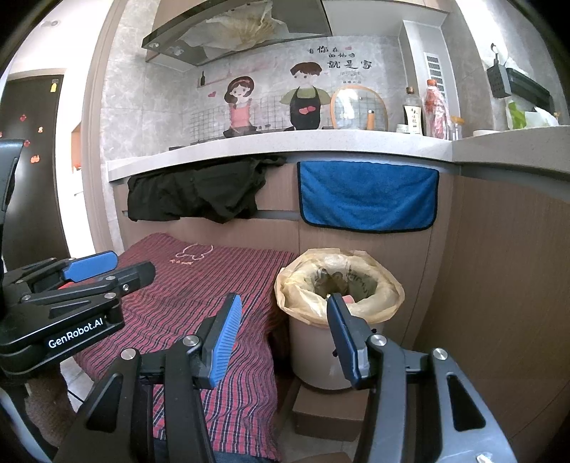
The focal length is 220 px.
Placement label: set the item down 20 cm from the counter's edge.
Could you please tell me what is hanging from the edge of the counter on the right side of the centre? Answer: A blue towel with dark edging
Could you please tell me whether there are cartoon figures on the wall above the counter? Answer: Yes, there are.
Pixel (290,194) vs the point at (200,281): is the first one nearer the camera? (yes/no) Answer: no
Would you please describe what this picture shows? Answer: Black robotic gripper parts are in the foreground of a room with a lined bin, a striped dark red cloth, and a counter with cloths hanging from it below a wall with cartoon figures.
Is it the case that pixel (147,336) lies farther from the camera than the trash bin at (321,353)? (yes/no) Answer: no
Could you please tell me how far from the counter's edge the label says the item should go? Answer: The label says it should go 20 cm from the counter's edge.
